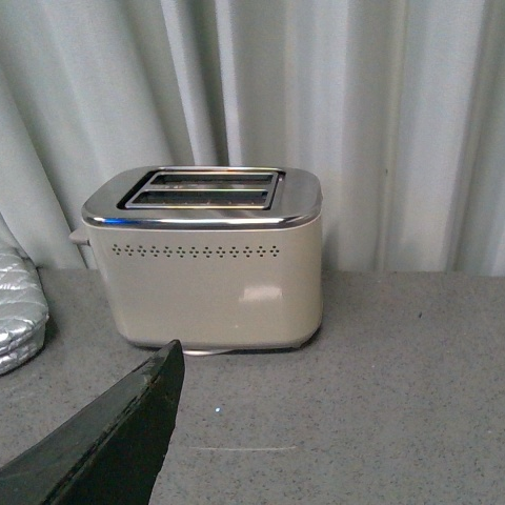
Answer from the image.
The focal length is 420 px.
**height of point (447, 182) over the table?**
14.9cm

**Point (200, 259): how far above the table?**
14.0cm

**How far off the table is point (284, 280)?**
11.1cm

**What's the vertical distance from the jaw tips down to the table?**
28.2cm

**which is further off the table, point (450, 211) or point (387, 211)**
point (450, 211)

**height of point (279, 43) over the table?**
32.4cm

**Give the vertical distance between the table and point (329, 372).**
0.0cm

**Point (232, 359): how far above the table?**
0.0cm

